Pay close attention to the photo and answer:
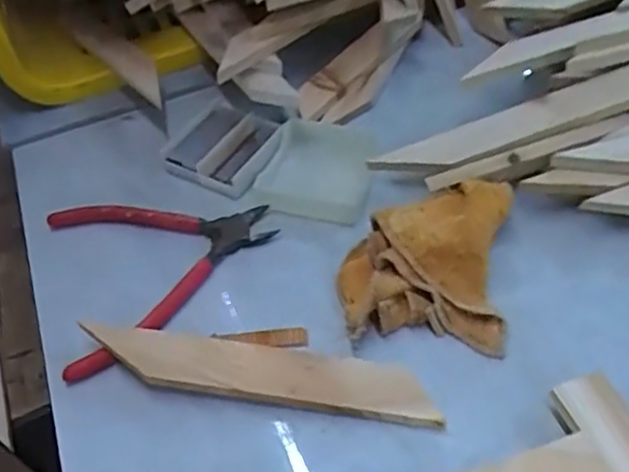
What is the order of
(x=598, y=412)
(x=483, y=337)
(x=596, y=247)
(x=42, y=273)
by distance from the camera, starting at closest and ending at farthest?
(x=598, y=412) < (x=483, y=337) < (x=596, y=247) < (x=42, y=273)

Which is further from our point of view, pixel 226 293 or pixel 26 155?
pixel 26 155

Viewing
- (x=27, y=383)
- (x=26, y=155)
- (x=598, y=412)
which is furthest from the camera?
(x=27, y=383)

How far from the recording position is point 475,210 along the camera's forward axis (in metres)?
0.354

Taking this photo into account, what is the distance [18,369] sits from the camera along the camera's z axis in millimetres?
661

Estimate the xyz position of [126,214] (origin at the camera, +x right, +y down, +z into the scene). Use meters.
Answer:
(-0.125, -0.015, 0.426)

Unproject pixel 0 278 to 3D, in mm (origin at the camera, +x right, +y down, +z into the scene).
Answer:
(-352, 47, 717)

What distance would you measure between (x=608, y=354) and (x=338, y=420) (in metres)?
0.148

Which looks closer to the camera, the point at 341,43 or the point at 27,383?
the point at 341,43

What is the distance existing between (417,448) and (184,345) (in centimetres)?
13.1

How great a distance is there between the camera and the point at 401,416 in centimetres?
31.6

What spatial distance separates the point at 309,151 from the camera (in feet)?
1.493

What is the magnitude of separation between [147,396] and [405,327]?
146 millimetres

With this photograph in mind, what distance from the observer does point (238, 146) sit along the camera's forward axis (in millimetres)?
464

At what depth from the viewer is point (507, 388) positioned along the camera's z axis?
332 millimetres

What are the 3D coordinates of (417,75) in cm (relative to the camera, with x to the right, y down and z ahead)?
(8.6, -13.3, 53.0)

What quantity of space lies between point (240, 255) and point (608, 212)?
0.224m

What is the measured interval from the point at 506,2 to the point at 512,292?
0.687 feet

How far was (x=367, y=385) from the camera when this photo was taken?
32.2cm

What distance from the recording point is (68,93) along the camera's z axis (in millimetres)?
537

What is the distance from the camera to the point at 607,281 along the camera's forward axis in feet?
1.206

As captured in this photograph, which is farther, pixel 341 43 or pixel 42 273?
pixel 341 43
